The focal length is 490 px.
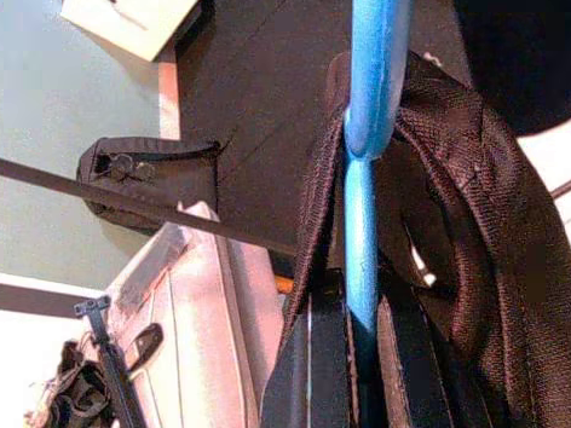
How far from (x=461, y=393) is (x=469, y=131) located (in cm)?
5.8

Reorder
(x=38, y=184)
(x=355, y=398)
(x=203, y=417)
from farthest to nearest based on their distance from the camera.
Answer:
(x=203, y=417)
(x=38, y=184)
(x=355, y=398)

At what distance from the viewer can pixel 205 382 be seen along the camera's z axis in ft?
2.653

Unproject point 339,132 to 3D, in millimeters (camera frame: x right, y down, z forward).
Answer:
(11, -16, 95)

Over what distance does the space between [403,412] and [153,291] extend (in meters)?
0.955

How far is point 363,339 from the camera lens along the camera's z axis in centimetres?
8.1

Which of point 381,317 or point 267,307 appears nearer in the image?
point 381,317

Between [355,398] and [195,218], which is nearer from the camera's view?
[355,398]

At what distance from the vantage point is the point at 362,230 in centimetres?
8.7

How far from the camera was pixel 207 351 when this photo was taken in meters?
0.834

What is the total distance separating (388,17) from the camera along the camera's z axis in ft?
0.226

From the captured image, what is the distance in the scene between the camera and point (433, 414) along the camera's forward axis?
64 millimetres

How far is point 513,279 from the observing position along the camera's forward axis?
90 millimetres

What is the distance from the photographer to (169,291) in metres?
0.931

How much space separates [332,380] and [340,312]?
0.015 meters

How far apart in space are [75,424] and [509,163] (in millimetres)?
1026

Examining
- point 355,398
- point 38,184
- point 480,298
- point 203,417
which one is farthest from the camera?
point 203,417

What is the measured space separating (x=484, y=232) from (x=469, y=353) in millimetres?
24

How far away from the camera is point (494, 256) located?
9.2 centimetres

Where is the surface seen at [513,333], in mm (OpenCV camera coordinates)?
(42, 22, 87)

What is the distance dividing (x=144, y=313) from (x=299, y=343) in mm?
956

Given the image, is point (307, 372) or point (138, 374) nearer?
point (307, 372)

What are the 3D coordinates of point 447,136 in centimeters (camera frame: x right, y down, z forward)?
(3.5, -1.7, 10.4)
